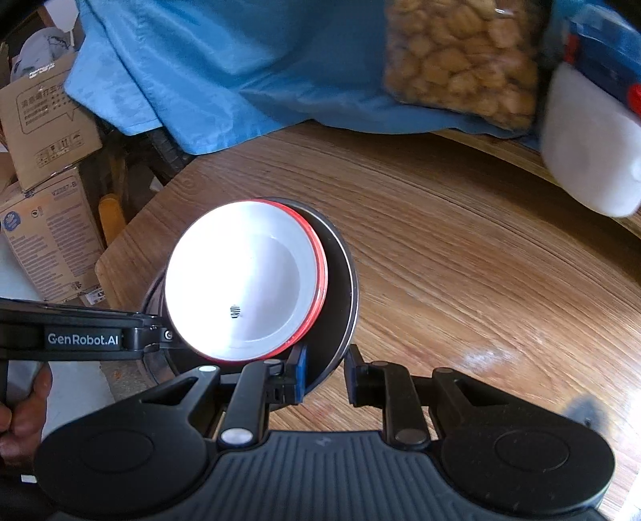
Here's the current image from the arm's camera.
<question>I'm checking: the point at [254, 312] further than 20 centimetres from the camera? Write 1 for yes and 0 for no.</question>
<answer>0</answer>
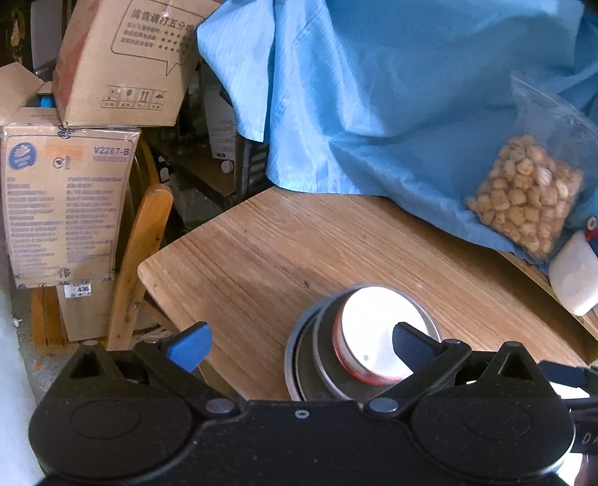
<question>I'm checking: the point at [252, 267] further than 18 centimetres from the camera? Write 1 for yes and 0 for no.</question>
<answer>1</answer>
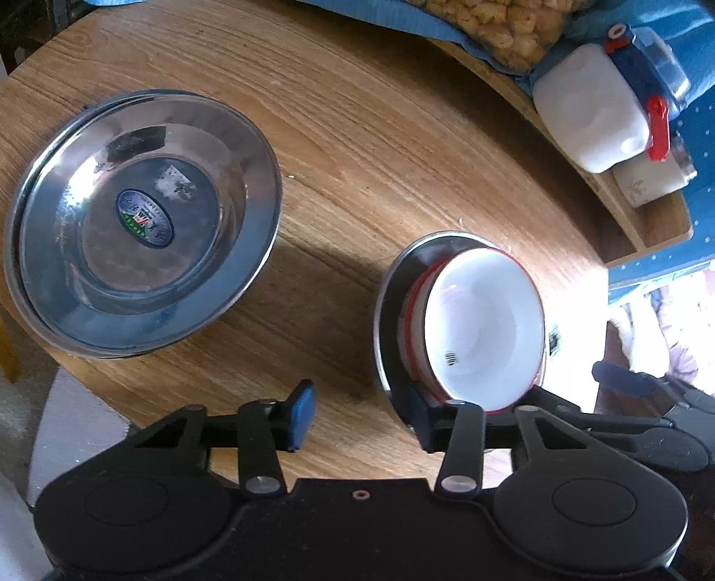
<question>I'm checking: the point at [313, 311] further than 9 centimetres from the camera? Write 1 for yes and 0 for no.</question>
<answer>1</answer>
